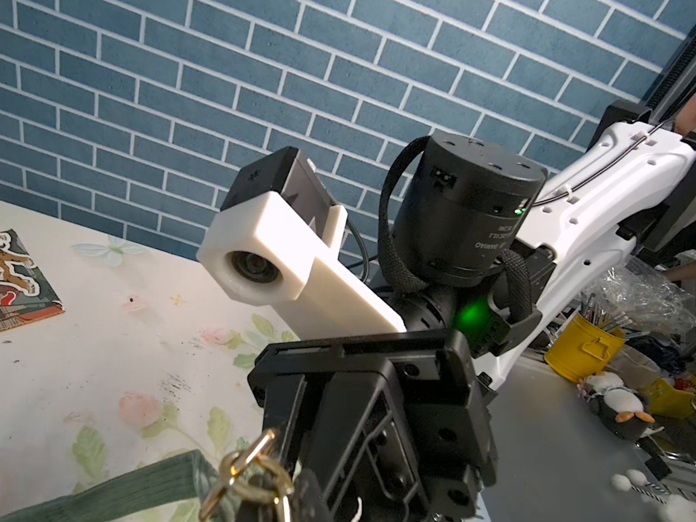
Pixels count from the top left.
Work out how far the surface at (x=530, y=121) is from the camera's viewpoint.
roughly 65.1 cm

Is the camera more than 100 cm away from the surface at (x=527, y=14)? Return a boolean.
false

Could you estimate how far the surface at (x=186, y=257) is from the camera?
roughly 68.2 cm

